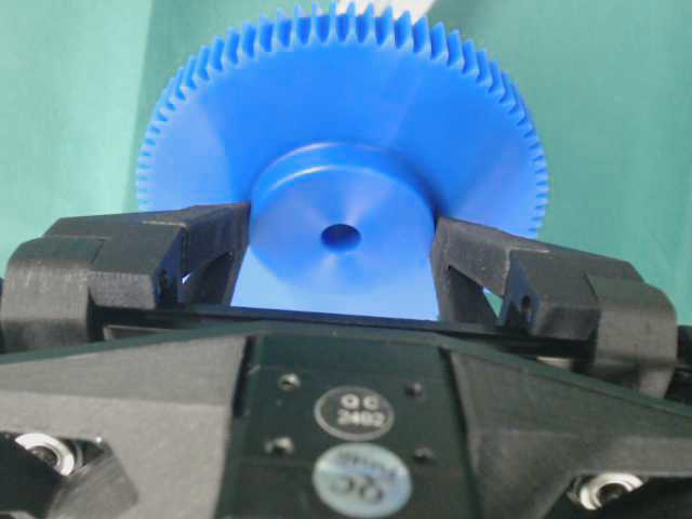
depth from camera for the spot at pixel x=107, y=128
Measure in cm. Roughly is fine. Estimated at 28cm.
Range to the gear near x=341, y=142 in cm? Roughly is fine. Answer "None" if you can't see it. 18cm or so.
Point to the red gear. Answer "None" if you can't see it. None
